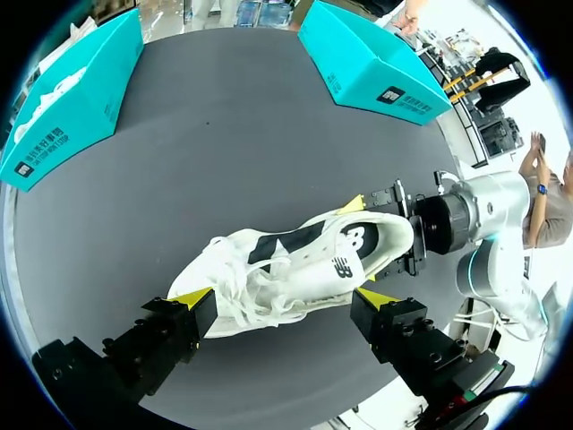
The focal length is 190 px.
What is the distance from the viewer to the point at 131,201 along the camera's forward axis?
199mm

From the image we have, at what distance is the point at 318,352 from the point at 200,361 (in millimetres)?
182

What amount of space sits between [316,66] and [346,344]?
1.882 ft

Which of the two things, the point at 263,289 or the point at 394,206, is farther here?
the point at 394,206

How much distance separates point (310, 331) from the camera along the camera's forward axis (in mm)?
248

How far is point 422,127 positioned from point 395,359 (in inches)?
25.25

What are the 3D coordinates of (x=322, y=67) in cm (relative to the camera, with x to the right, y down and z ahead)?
(8.2, -33.1, 30.9)

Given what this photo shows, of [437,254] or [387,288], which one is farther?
[437,254]

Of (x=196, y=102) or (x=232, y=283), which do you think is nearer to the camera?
(x=232, y=283)

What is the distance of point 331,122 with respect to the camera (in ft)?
1.017

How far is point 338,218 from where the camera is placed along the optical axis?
19.3cm

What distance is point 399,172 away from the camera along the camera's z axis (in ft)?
1.142

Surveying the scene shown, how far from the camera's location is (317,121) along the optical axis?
0.300m

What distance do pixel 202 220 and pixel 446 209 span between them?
28.6cm

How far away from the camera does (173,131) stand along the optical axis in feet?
0.745

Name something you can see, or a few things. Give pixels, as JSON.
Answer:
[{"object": "laces", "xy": [243, 288]}]

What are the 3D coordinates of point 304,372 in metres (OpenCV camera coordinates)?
(0.032, 0.251, 0.236)

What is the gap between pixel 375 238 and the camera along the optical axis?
238 mm
